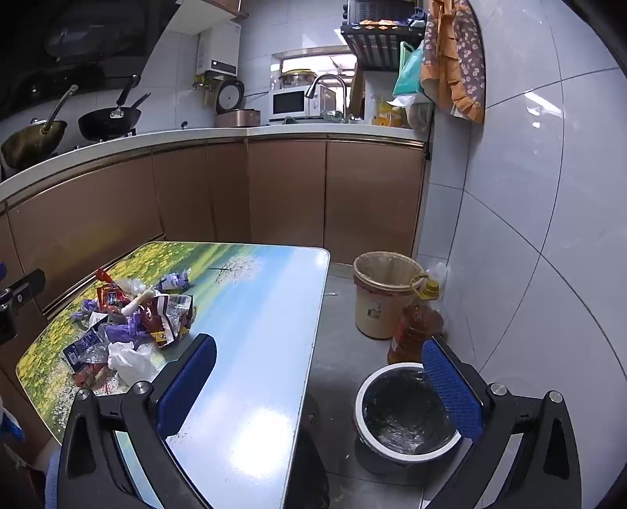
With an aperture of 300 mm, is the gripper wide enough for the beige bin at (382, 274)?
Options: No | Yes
Yes
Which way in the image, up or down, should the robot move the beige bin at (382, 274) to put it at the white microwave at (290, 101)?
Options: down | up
up
